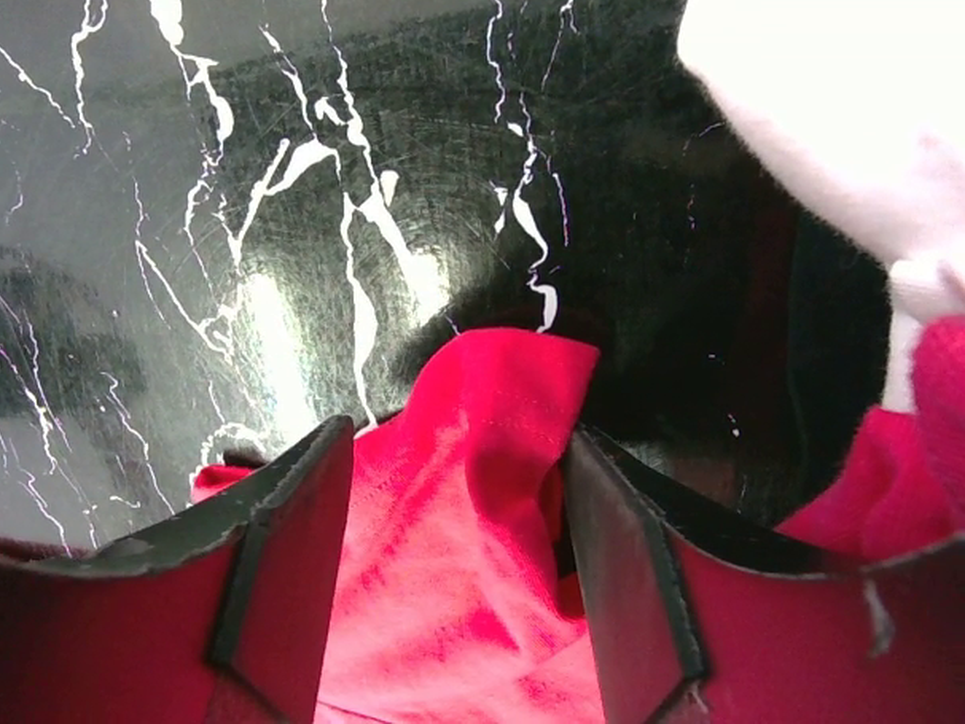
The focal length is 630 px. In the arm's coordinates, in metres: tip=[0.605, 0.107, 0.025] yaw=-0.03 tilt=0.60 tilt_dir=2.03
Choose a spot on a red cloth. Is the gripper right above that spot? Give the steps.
Red cloth: at (457, 627)
Spot straight below the gripper: (454, 430)
Gap right in the picture ~ 0.004 m
Gap up in the picture ~ -0.051 m
Picture right, in the arm's axes = (cos(yaw), sin(yaw)) = (cos(-0.03), sin(-0.03)) = (1.000, -0.030)
Picture up, in the arm's axes = (-sin(yaw), cos(yaw)) = (0.030, 1.000)
Move = gap right * picture right + gap up * picture up = 0.004 * (1.000, -0.030) + (-0.051) * (0.030, 1.000) = (0.002, -0.051) m
Goal = tip + move = (0.605, 0.107) + (0.002, -0.051) = (0.607, 0.056) m
Distance to move = sqrt(0.002**2 + (-0.051)**2) = 0.051 m
Lined up (within 0.02 m)? 0.051 >= 0.02, so no
